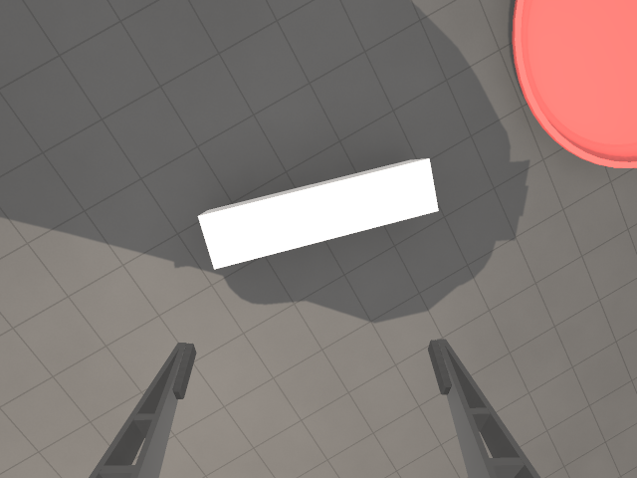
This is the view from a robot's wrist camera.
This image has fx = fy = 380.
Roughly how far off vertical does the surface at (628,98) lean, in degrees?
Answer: 90 degrees
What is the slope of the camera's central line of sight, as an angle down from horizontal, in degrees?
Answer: 78 degrees
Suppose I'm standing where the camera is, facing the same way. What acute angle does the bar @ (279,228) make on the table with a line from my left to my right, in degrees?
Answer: 14 degrees
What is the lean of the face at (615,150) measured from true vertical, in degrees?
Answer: 64 degrees
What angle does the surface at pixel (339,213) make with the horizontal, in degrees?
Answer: 0 degrees
